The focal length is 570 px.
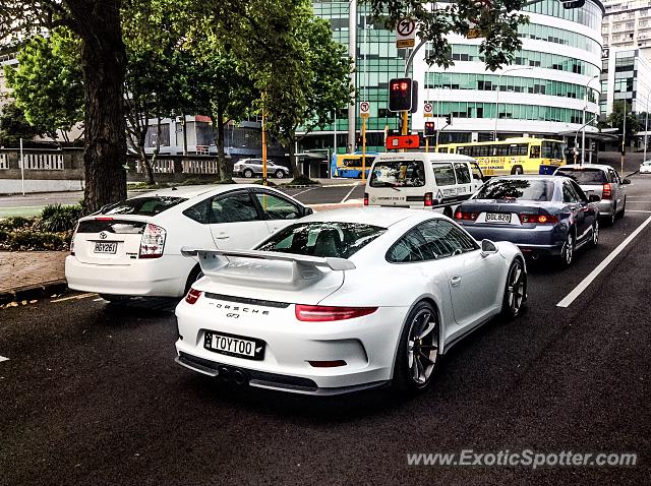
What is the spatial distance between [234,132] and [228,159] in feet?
83.6

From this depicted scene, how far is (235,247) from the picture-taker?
721 cm

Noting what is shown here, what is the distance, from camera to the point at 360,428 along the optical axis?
3.66 m

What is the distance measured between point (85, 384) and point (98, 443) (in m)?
1.14

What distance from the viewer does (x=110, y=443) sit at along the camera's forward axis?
11.5ft

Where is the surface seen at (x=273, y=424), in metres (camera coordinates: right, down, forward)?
(-0.35, 1.20, 3.75)

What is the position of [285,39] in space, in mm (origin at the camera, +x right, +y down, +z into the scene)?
(-969, -4919, 13695)

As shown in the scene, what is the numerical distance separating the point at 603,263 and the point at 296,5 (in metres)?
10.9

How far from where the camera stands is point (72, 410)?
4.02 metres

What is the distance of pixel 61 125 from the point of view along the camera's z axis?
126ft

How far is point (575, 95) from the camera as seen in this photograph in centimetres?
7888

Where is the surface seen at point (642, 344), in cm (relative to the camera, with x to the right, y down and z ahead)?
(302, 96, 541)

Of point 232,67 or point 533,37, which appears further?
point 533,37

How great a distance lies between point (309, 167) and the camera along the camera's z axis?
6856 centimetres

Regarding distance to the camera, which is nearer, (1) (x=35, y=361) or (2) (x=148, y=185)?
(1) (x=35, y=361)

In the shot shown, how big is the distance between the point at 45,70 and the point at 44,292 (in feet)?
99.3

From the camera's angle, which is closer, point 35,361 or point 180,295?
point 35,361

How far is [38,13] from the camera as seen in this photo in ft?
36.8

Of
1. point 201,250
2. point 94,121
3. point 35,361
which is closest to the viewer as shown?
point 201,250

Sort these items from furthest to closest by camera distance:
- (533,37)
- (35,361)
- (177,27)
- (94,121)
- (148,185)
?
1. (533,37)
2. (148,185)
3. (177,27)
4. (94,121)
5. (35,361)

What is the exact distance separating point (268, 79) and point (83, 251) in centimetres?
860

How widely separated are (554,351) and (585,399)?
1.14m

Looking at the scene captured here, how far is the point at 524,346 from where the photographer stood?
537cm
